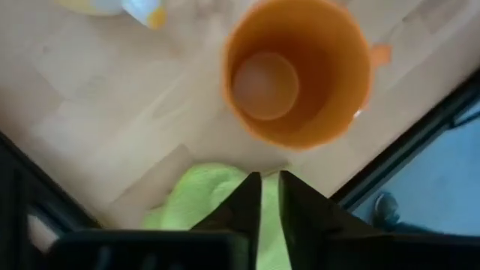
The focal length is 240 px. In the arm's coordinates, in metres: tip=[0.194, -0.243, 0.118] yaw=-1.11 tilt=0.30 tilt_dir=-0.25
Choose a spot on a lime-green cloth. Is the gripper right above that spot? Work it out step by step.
Lime-green cloth: at (202, 196)
Spot straight below the gripper: (227, 142)
Gap right in the picture ≈ -0.025 m
Gap up in the picture ≈ -0.043 m
Picture right, in the arm's axes = (cos(yaw), sin(yaw)) = (cos(-1.11), sin(-1.11)) = (0.445, -0.896)
Picture up, in the arm's axes = (-sin(yaw), cos(yaw)) = (0.896, 0.445)
Move = gap right · picture right + gap up · picture up = -0.025 · (0.445, -0.896) + (-0.043) · (0.896, 0.445) = (-0.050, 0.003) m
New position = tip + move = (0.194, -0.243) + (-0.050, 0.003) = (0.144, -0.240) m
Length of the move = √((-0.050)² + 0.003²) = 0.050 m
Lined up (within 0.02 m)? 0.050 ≥ 0.02, so no
